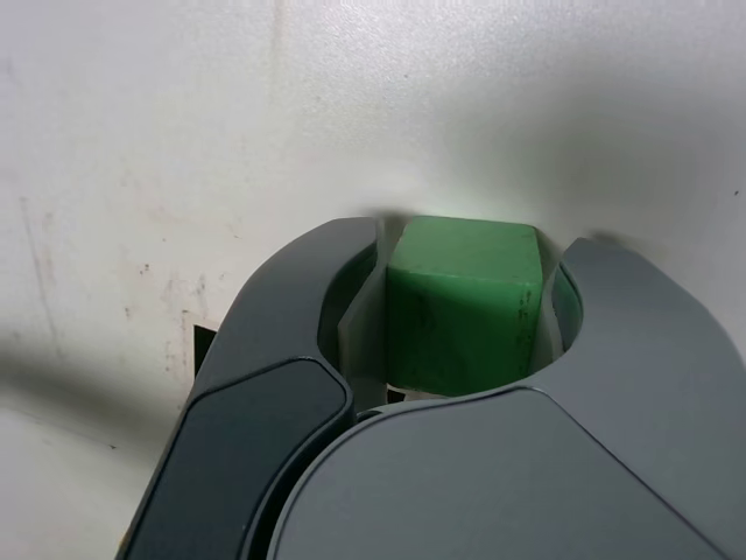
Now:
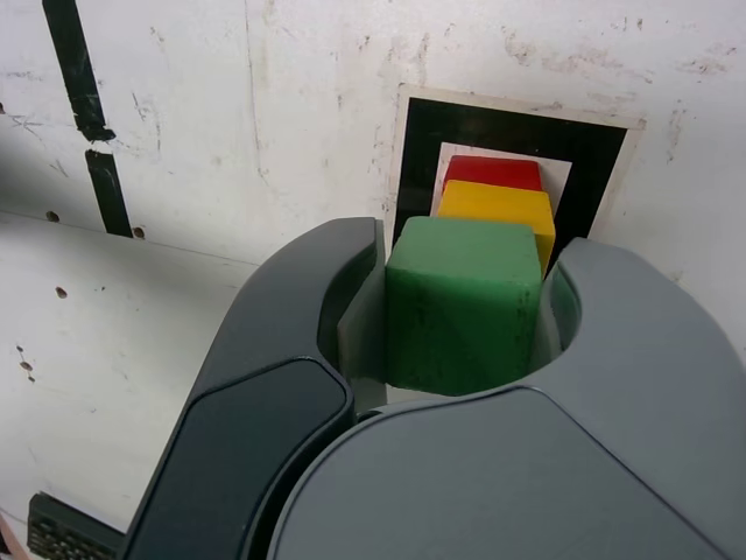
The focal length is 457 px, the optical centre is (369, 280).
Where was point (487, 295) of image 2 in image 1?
moved
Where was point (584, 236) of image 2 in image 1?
hidden
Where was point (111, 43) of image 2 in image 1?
out of view
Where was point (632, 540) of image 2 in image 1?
on the gripper
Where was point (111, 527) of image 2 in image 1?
out of view
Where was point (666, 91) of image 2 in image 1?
hidden
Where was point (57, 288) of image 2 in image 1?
out of view
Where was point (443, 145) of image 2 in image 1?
hidden
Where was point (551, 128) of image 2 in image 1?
hidden
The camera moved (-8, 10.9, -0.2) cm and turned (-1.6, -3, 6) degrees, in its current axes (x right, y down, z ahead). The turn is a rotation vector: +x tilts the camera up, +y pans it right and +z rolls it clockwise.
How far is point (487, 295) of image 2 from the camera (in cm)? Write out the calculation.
Match in image 1: it moved, so can't triangulate
Estimated depth: about 10.5 cm
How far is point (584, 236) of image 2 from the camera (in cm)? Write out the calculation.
Match in image 1: hidden, so can't triangulate
Estimated depth: about 22.2 cm
